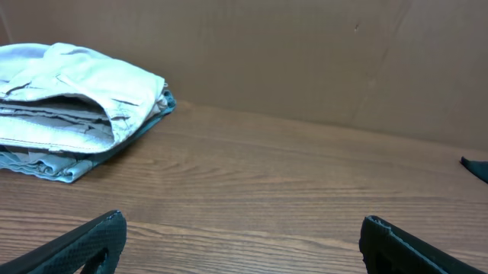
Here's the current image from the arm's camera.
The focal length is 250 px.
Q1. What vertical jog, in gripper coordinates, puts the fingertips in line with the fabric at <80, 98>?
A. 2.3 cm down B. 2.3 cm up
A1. A. 2.3 cm down

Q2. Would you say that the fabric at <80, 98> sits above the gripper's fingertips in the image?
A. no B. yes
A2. B. yes

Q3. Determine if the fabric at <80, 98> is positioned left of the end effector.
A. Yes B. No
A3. A. Yes

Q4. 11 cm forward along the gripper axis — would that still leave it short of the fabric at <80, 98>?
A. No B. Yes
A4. B. Yes

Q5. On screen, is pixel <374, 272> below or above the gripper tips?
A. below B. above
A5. A. below

